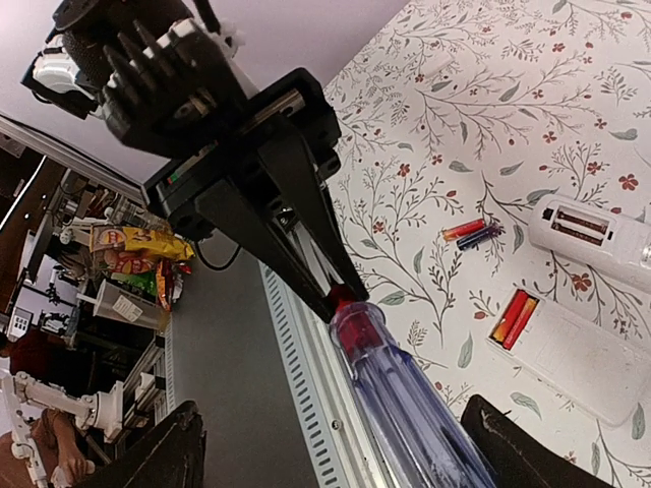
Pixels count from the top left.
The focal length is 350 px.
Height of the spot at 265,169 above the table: 8.7 inches
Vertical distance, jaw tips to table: 7.9 inches
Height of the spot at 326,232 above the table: 7.6 inches
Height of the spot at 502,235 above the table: 0.0 inches
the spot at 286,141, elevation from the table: 8.7 inches
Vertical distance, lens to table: 11.0 inches
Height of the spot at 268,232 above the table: 8.3 inches
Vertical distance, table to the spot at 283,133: 8.8 inches
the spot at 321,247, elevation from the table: 7.6 inches
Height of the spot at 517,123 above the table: 0.0 inches
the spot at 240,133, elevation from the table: 9.2 inches
